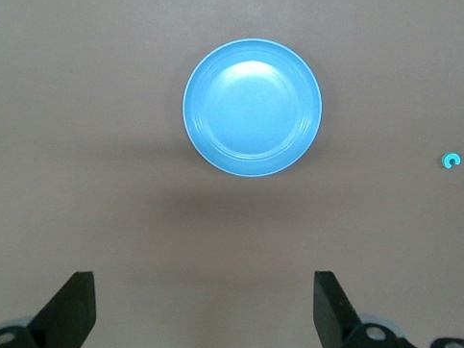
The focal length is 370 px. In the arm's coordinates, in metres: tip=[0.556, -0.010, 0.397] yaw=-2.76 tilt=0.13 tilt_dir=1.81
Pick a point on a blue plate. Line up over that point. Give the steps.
Blue plate: at (252, 100)
Going straight down, the gripper lands at: (226, 124)
Error right in the image ~ 0.038 m
Error up in the image ~ 0.034 m
Image right, in the arm's axes = (cos(yaw), sin(yaw)) = (cos(-2.76), sin(-2.76)) = (-0.928, -0.372)
Image up, in the arm's axes = (-sin(yaw), cos(yaw)) = (0.372, -0.928)
Move = error right * image right + error up * image up = 0.038 * (-0.928, -0.372) + 0.034 * (0.372, -0.928) = (-0.023, -0.046) m
Goal = tip + move = (0.556, -0.010) + (-0.023, -0.046) = (0.533, -0.056) m
Distance to move = sqrt((-0.023)**2 + (-0.046)**2) = 0.051 m
Lined up to begin with (within 0.02 m)? 0.051 >= 0.02, so no
